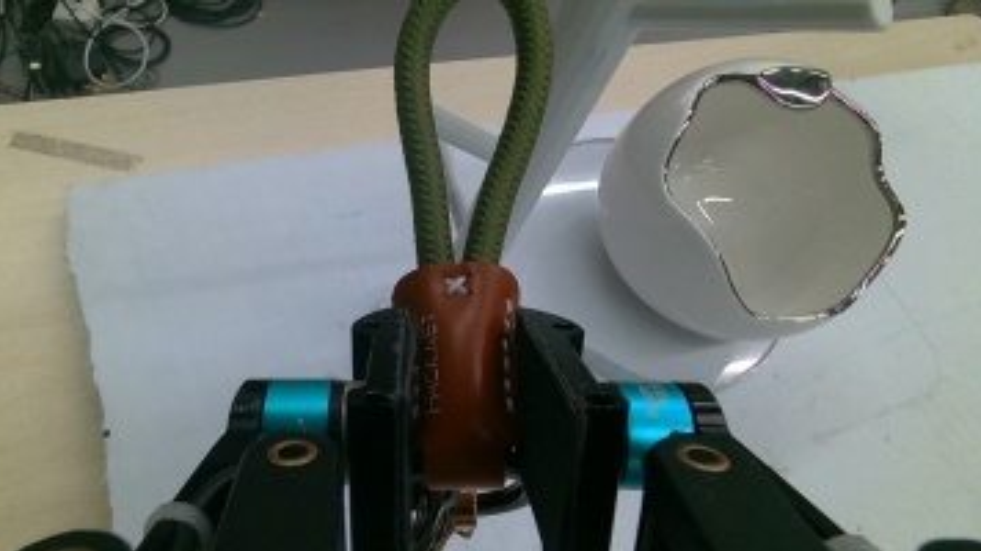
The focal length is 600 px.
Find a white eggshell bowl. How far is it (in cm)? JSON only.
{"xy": [750, 219], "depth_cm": 33.1}
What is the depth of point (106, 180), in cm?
30.5
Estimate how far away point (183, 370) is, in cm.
26.8
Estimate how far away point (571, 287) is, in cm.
31.6
